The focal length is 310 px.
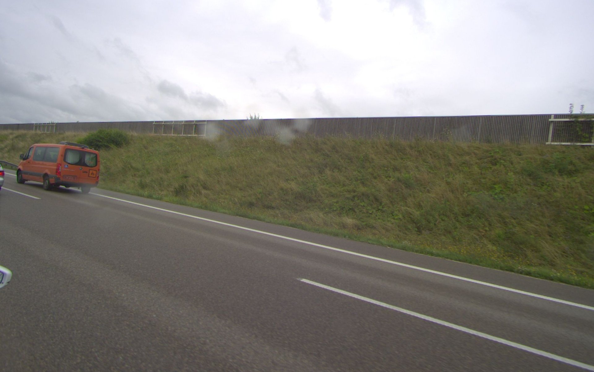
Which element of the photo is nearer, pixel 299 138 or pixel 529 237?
pixel 529 237

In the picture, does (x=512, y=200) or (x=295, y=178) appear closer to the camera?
(x=512, y=200)

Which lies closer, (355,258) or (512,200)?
(355,258)

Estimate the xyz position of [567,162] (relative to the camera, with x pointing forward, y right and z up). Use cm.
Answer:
(1639, 1443, 165)

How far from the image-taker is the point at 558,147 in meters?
17.9

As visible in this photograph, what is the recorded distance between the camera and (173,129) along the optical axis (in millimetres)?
39128

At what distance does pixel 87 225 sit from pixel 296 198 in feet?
43.3

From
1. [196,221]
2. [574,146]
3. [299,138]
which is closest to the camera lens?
[196,221]

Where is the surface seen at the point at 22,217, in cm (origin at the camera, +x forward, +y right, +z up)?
(780, -705, -57)

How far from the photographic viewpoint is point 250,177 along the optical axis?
79.0 ft

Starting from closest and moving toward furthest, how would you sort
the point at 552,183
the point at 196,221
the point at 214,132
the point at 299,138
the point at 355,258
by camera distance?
1. the point at 355,258
2. the point at 196,221
3. the point at 552,183
4. the point at 299,138
5. the point at 214,132

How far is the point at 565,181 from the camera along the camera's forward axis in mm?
15448

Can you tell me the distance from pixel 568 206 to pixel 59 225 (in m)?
19.6

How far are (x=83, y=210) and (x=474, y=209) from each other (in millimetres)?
17094

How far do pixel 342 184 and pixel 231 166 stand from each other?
33.5 ft

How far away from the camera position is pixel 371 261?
832 cm

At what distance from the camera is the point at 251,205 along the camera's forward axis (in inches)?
812

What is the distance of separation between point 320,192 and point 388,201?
14.8 ft

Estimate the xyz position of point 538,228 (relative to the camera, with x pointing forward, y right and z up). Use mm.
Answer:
(13504, 10621, -1455)

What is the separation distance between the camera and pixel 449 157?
19328 millimetres

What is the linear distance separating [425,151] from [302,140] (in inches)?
427

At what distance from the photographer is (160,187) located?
25642 mm

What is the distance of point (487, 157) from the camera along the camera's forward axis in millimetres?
18775
